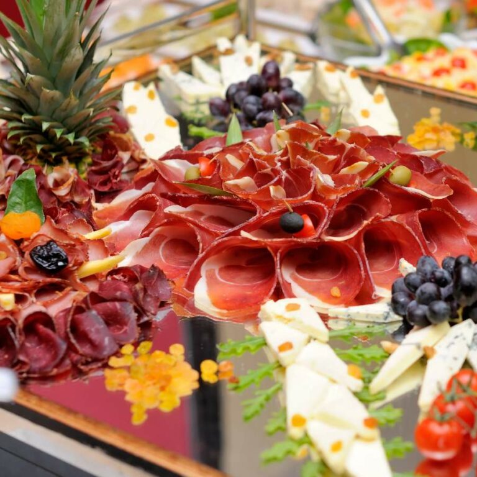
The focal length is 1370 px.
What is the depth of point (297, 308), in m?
0.986
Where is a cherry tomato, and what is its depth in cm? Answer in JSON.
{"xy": [439, 438], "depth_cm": 87.0}
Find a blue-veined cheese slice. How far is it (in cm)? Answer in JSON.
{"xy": [445, 362], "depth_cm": 93.7}
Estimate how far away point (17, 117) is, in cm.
118.9
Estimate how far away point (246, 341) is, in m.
0.992
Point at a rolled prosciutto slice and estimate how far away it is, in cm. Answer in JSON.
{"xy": [320, 272], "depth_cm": 106.4}
